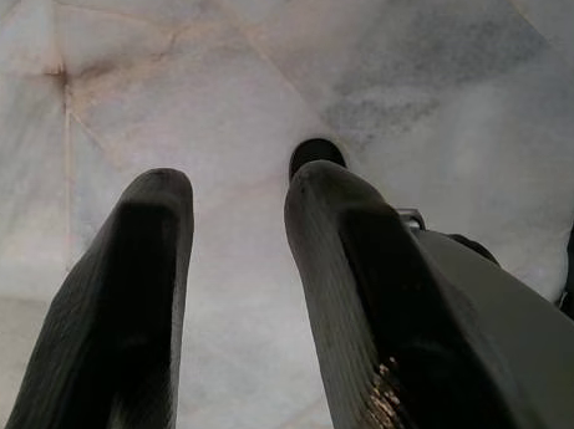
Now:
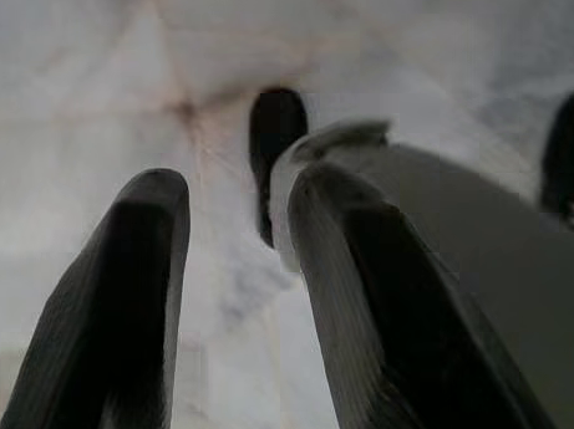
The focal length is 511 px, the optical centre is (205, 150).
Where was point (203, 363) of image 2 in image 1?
hidden
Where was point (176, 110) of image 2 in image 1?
[53, 76]
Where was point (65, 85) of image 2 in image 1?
out of view
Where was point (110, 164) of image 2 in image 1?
out of view
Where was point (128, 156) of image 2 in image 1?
[9, 113]
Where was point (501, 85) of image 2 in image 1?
[344, 89]
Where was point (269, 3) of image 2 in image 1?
out of view
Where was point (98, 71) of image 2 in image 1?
out of view
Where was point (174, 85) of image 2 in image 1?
[56, 54]
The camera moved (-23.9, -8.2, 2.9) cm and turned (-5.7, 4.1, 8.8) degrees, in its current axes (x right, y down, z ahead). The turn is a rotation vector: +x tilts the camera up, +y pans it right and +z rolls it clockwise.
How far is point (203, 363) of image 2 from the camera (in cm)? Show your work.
Match in image 1: hidden, so can't triangulate
Depth ≈ 69.7 cm
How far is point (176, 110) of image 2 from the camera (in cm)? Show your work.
Match in image 1: (53, 76)
Lens distortion: small
Without the rotation = (53, 76) rotated by (5.7, -4.1, -8.8) degrees = (-5, 49)
Shift in x = -5 − 176 = -181 px
Pixels from centre = -5 − 205 = -210 px
Depth = (focal length × move right − pixels from centre × move ahead) / shift = (511 × (-23.9) − (-210) × 2.9) / (-181) = (-12212.9 − (-609)) / (-181) = -11603.9 / (-181) = 64.1 cm
